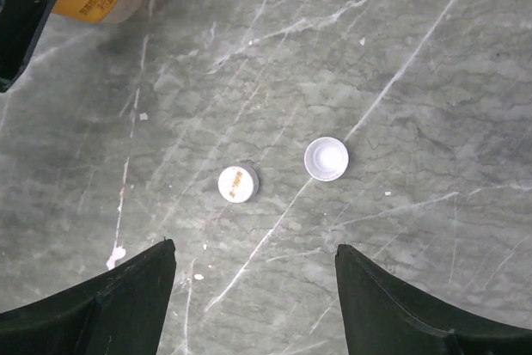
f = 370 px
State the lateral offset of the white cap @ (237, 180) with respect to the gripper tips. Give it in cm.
left: 1.8

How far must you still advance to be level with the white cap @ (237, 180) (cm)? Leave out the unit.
11.6

